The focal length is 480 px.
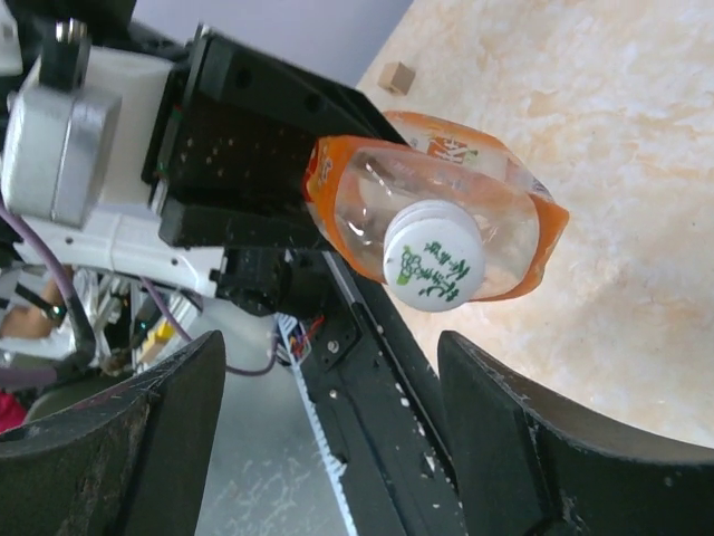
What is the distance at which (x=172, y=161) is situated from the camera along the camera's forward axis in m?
0.190

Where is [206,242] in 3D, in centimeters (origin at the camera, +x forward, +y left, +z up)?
(20.7, 6.5, 1.1)

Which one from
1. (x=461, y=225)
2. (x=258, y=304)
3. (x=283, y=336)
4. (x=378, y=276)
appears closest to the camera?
(x=461, y=225)

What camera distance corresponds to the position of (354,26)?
733 millimetres

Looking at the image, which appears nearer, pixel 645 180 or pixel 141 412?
pixel 141 412

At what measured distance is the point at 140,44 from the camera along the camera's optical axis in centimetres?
22.4

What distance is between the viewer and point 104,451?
0.069 meters

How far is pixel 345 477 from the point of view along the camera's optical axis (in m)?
0.488

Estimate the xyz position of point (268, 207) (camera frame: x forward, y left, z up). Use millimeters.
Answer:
(225, 42, 28)

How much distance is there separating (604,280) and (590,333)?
41 millimetres

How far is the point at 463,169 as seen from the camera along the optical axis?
185mm

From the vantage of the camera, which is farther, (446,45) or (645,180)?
(446,45)

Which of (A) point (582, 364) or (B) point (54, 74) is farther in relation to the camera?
(A) point (582, 364)

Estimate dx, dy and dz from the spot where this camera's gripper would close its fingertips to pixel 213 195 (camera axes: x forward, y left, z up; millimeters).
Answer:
(62, 55, 53)

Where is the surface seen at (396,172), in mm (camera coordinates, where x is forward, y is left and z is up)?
(176, -14, 35)

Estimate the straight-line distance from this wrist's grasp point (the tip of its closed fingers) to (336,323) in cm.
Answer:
42.8

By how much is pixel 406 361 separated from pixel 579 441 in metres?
0.425

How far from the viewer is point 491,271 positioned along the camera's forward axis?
182 millimetres

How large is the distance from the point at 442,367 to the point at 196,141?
0.130m

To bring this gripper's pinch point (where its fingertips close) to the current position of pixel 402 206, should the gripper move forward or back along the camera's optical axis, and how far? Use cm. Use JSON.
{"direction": "forward", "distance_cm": 2.1}

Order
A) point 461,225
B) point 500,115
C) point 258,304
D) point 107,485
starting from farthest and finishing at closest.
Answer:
1. point 258,304
2. point 500,115
3. point 461,225
4. point 107,485

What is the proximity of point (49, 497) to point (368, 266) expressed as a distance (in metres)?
0.146

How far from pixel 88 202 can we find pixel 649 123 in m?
0.394

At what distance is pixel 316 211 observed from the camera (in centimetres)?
21.3

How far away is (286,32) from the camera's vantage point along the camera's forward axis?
705 millimetres

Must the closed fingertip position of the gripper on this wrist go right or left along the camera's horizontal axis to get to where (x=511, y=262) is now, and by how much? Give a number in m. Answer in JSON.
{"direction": "right", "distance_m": 0.066}
